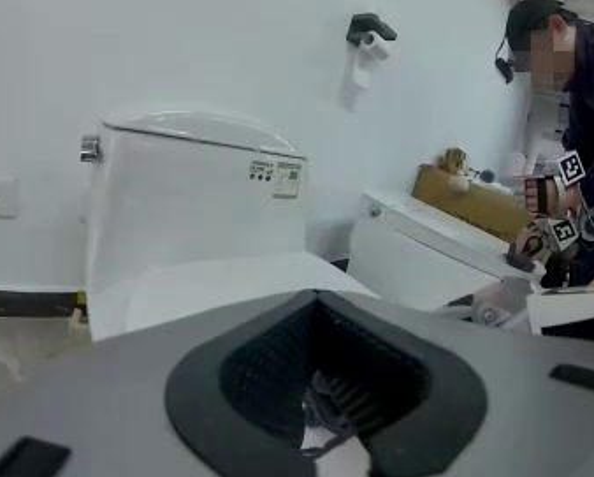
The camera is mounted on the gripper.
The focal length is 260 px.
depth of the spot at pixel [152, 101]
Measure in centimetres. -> 54.1 centimetres
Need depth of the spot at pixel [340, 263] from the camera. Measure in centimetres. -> 126.7 centimetres
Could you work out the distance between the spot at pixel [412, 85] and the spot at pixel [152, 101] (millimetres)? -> 1105 millimetres
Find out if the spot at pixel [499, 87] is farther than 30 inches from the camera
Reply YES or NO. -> YES
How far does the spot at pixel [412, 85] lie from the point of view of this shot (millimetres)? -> 1034 millimetres
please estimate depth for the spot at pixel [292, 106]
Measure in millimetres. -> 758 millimetres
